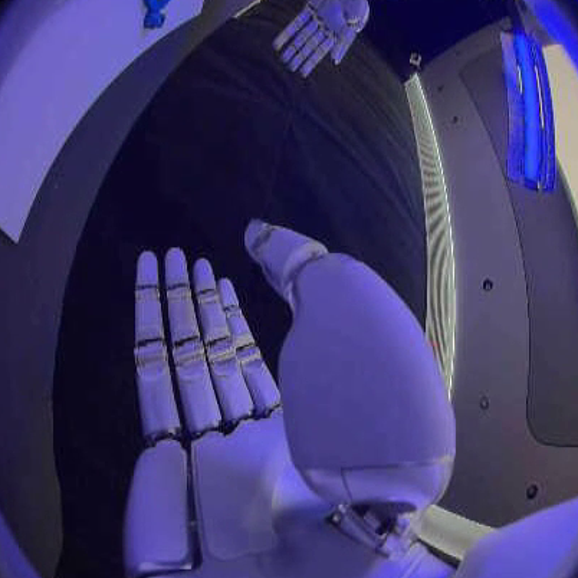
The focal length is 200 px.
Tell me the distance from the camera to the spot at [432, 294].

Approx. 1131 millimeters.

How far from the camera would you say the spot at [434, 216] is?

Approx. 1249 millimeters.

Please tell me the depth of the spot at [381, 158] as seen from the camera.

Approx. 1112 millimeters.

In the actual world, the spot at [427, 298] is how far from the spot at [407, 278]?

Approx. 274 millimeters.

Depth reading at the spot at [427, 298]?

Approx. 1135 millimeters.

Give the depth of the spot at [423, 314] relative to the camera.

Approx. 1089 millimeters.

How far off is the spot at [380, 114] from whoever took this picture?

Approx. 1232 millimeters.

